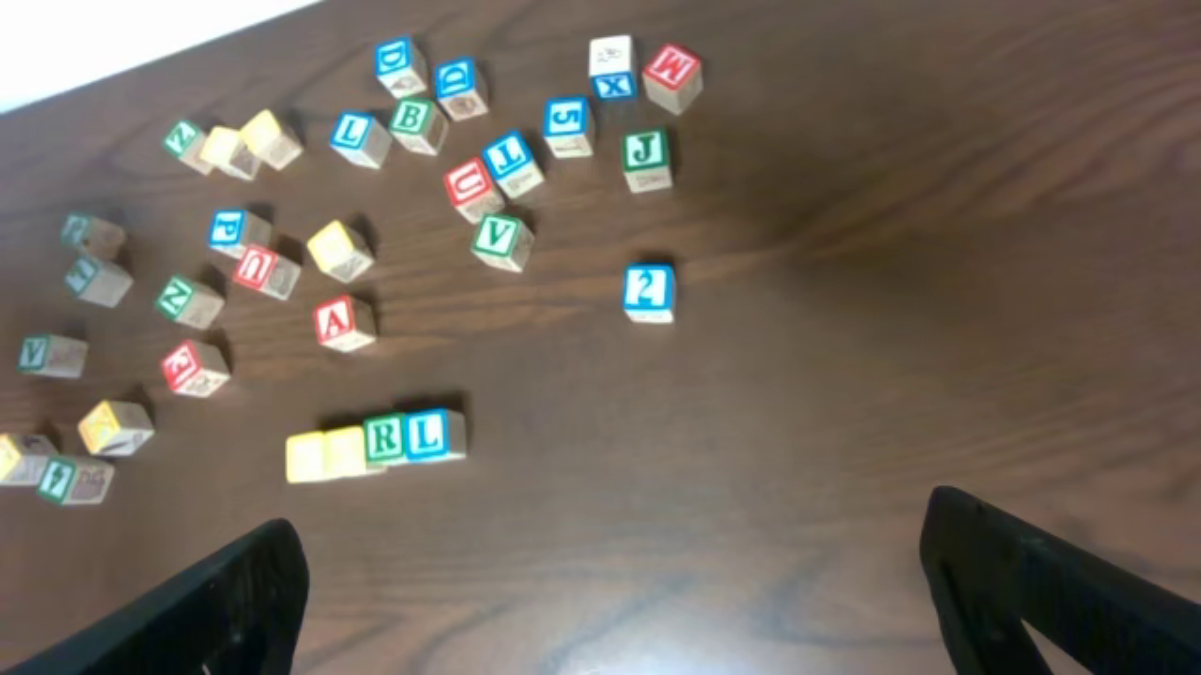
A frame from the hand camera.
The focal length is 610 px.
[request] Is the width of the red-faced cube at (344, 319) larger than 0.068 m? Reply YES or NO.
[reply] NO
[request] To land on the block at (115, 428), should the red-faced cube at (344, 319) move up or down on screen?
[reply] down
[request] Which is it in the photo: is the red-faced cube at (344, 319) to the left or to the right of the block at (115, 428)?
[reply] right
